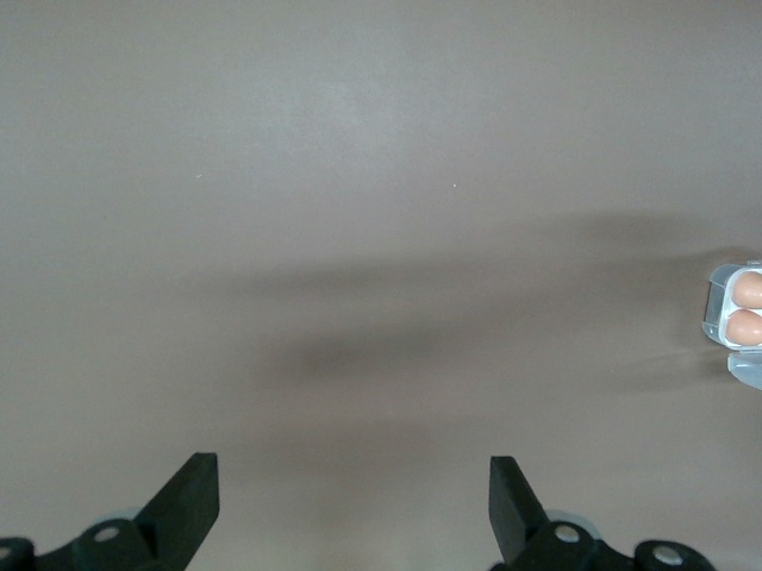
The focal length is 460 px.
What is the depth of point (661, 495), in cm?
62.3
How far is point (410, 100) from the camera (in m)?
0.49
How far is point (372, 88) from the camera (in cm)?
48.3
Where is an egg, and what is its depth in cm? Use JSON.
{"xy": [744, 324], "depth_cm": 52.8}
